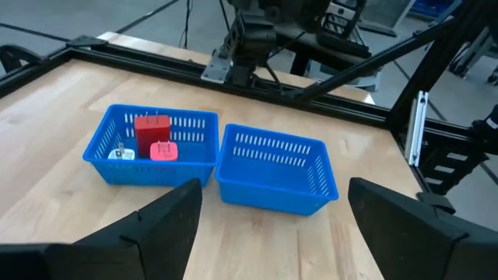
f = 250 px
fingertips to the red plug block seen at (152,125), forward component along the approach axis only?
9 inches
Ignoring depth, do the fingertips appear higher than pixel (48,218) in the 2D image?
Yes
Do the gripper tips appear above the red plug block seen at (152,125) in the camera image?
No
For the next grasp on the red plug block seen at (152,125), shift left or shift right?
Left
